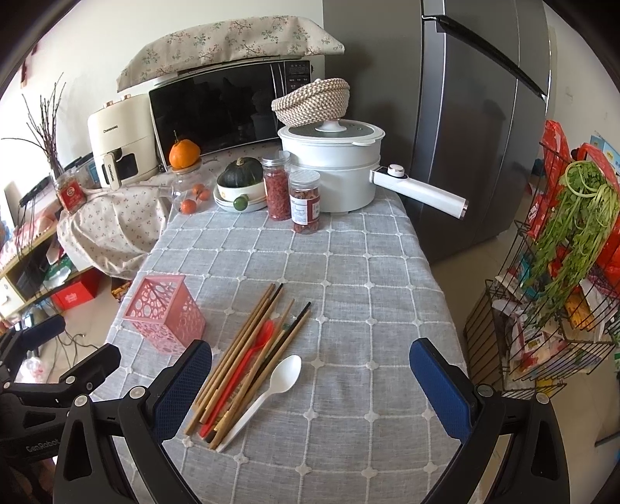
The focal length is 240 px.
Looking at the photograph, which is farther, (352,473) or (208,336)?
(208,336)

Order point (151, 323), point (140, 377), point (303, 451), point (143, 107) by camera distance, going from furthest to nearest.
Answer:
point (143, 107), point (140, 377), point (151, 323), point (303, 451)

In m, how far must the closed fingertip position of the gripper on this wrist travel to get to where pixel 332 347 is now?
0.194

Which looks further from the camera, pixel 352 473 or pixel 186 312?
pixel 186 312

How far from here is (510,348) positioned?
1.118ft

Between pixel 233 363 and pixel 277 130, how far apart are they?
2.034 ft

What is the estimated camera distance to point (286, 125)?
449mm

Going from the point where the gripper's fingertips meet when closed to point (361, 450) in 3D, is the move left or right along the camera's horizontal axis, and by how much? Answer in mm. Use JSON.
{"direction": "right", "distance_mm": 55}

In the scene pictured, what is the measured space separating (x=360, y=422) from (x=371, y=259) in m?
0.278

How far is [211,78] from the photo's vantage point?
0.418 meters

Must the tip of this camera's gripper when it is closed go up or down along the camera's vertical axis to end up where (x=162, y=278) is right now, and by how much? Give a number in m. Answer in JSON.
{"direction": "up", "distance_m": 0.028}

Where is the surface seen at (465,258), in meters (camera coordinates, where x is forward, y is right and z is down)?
(0.840, 0.636, -0.060)

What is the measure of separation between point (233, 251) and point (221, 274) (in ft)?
0.201

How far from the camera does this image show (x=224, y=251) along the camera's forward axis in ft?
1.487

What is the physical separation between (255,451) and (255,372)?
102 mm

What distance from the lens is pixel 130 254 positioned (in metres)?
0.630

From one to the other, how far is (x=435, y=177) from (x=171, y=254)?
25.61 inches

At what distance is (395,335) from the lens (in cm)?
31.5

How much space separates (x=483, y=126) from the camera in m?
0.445

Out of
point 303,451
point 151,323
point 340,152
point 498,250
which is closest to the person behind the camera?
point 303,451

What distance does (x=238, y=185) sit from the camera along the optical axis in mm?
507

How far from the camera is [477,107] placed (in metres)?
0.396

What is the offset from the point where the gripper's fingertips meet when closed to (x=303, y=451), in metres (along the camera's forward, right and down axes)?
(0.083, -0.010, 0.163)

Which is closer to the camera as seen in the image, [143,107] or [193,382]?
[193,382]

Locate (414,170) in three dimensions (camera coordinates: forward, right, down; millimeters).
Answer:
(546, 269, -270)

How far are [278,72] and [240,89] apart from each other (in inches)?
4.32

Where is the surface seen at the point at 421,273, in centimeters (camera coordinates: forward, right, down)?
(39.1, 19.3, 0.1)
